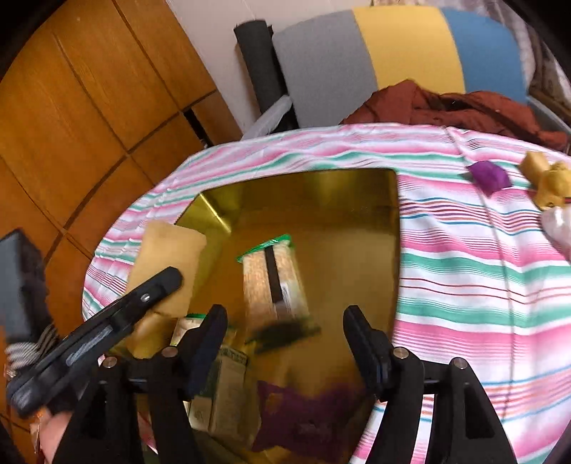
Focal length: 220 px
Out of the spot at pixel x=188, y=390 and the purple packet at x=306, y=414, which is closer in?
The spot at pixel x=188, y=390
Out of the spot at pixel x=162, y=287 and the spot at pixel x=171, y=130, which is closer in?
The spot at pixel x=162, y=287
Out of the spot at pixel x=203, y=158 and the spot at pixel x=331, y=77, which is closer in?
The spot at pixel x=203, y=158
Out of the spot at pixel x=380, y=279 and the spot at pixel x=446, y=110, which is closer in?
The spot at pixel x=380, y=279
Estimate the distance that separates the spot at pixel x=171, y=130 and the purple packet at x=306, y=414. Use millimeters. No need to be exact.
1099 mm
